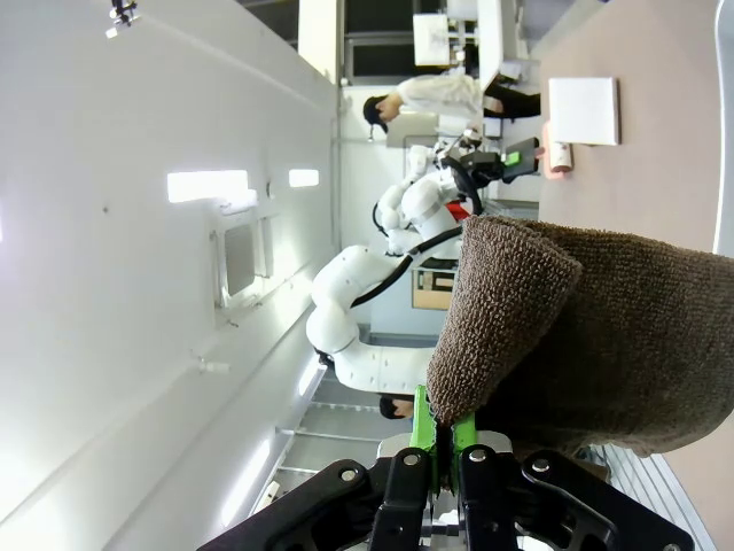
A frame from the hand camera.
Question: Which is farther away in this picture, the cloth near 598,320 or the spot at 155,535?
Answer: The spot at 155,535

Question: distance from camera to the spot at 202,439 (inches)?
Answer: 104.8 inches

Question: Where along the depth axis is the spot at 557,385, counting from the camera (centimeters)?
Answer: 12.5 centimeters

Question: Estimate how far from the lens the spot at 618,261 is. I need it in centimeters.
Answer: 11.1 centimeters

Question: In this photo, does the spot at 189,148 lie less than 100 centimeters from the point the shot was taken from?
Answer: No

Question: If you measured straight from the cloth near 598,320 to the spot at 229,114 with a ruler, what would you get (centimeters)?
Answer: 338.2 centimeters

